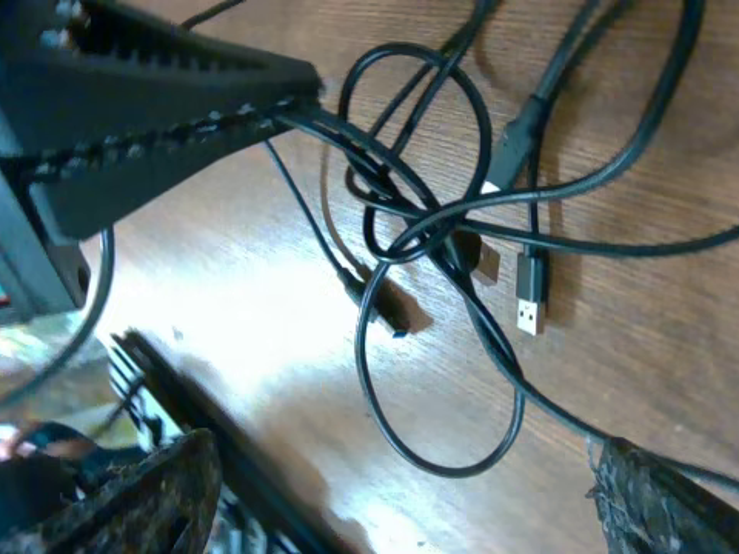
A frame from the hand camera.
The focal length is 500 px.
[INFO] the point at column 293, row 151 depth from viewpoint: 28.9 cm
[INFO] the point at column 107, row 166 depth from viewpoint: 12.6 cm
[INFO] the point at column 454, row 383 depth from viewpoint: 22.5 cm
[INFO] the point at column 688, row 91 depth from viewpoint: 14.1 cm
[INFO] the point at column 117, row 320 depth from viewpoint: 56.1 cm
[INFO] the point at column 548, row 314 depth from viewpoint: 18.6 cm
